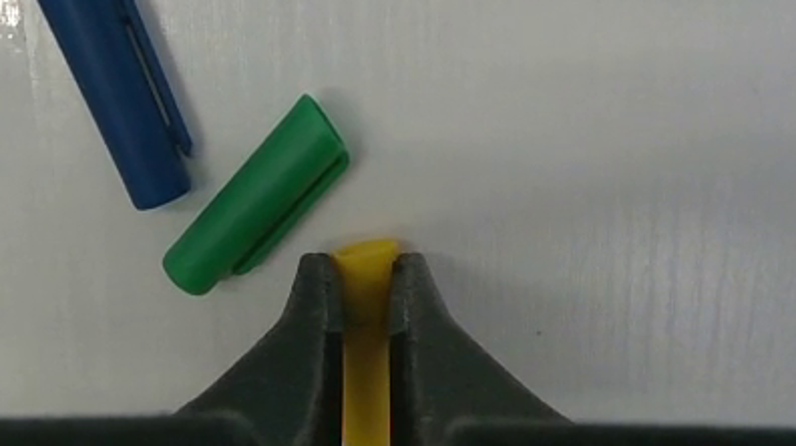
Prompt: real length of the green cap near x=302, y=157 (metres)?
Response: 0.040 metres.

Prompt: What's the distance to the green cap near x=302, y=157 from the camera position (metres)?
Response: 0.136 metres.

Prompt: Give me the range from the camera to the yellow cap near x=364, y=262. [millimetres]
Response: 138 millimetres.

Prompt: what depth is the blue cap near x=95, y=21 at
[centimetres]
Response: 13.0 centimetres.

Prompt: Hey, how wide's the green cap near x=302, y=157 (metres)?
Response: 0.014 metres.

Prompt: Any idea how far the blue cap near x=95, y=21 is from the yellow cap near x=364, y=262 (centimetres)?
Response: 6.1 centimetres.

